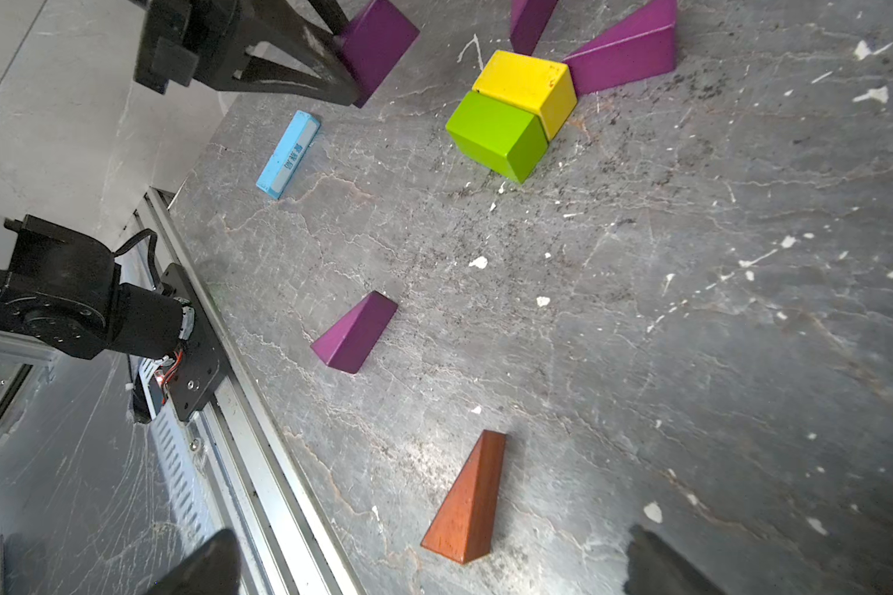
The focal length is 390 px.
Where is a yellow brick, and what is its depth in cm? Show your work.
Pixel: (525, 82)
Endpoints: (490, 58), (570, 111)
Size in the image = √((570 - 490)² + (111 - 58)²) = 96 px
True size ≈ 6.4 cm
Depth = focal length × true size / size in the image = 390 × 6.4 / 96 = 26.0 cm
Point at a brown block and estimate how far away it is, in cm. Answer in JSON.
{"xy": [459, 535], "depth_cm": 18.8}
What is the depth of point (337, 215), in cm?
34.9
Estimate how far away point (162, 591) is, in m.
0.072
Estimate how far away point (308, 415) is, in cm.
30.0
